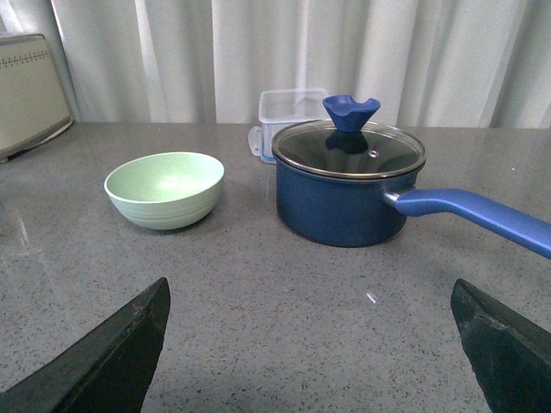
In the camera image, with column numbers increasing leftward, does the long blue handle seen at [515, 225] have a larger or smaller column number than the gripper?

smaller

Pushing the green bowl seen at [164, 191] leftward: does that bring it nearer the image centre?

no

The long blue handle would end up on which side, left or right, if the picture were turned through 180°?

left

Starting at the middle of the photo, does the path to the green bowl seen at [164, 191] head towards or away from the left border?

towards

